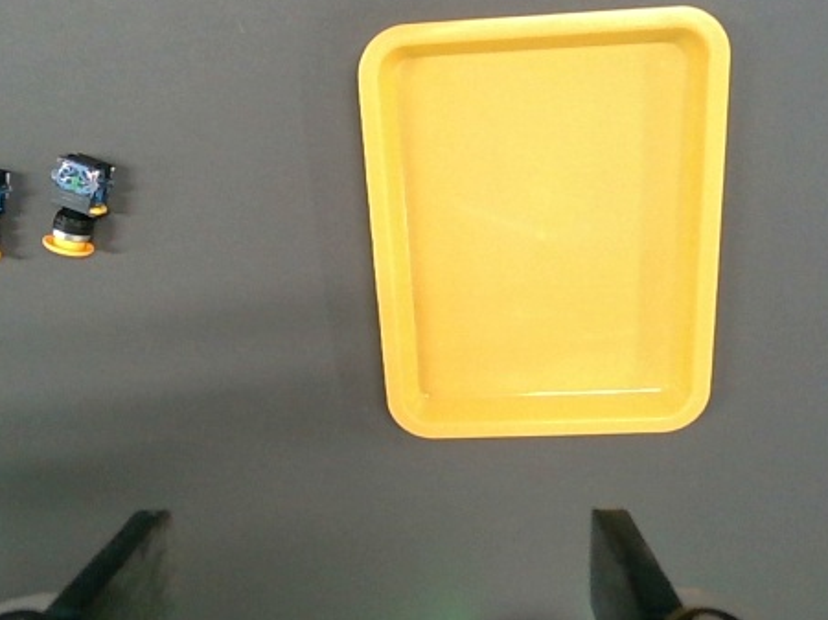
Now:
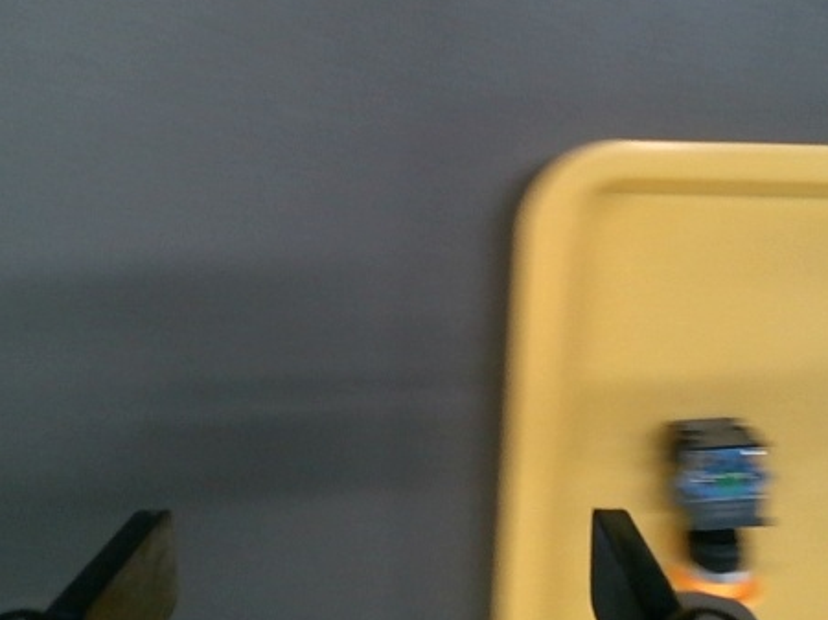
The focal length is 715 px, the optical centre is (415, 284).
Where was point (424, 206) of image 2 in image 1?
[312, 75]
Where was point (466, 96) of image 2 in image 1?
[327, 11]
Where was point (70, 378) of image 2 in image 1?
[134, 190]
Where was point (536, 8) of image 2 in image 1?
out of view
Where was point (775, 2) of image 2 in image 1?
out of view
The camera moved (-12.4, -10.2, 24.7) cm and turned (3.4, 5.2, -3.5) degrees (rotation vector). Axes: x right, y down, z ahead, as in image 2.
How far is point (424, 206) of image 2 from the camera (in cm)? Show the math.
In image 1: (312, 75)
Lens distortion: small
Without the rotation = (312, 75) rotated by (-3.4, -5.2, 3.5) degrees = (259, 109)
Disparity in x = 259 − 424 = -165 px
Pixels from centre = 259 − 415 = -156 px
Depth = (focal length × move right − pixels from centre × move ahead) ÷ disparity = (715 × (-12.4) − (-156) × 24.7) ÷ (-165) = (-8866 − (-3853.2)) ÷ (-165) = -5012.8 ÷ (-165) = 30.4 cm
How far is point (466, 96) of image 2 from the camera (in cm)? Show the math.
In image 1: (327, 11)
Lens distortion: small
Without the rotation = (327, 11) rotated by (-3.4, -5.2, 3.5) degrees = (278, 48)
Disparity in x = 278 − 466 = -188 px
Pixels from centre = 278 − 415 = -137 px
Depth = (focal length × move right − pixels from centre × move ahead) ÷ disparity = (715 × (-12.4) − (-137) × 24.7) ÷ (-188) = (-8866 − (-3383.9)) ÷ (-188) = -5482.1 ÷ (-188) = 29.2 cm
